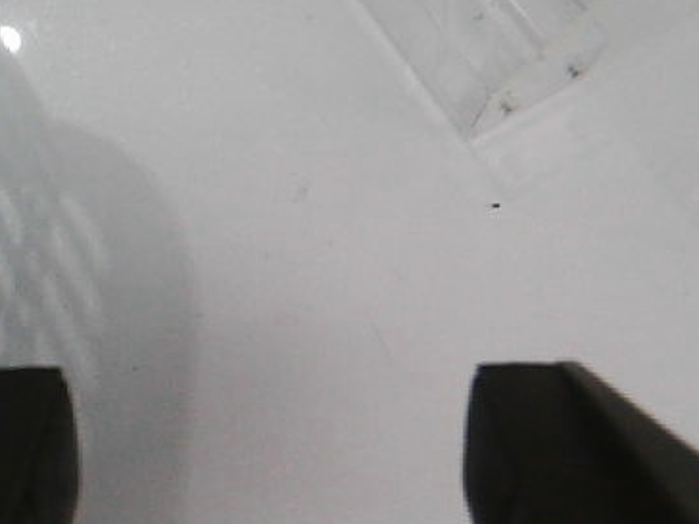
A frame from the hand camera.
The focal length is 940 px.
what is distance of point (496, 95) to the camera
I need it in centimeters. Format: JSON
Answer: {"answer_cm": 37}
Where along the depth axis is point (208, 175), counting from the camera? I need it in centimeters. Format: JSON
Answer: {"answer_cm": 34}
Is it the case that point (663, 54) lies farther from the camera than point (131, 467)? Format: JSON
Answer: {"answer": true}
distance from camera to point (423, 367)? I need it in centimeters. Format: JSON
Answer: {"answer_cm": 33}
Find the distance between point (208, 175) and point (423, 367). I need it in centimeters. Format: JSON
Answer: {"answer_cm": 10}
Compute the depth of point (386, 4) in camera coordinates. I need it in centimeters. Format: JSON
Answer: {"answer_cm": 38}
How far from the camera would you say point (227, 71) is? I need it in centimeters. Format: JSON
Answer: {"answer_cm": 36}
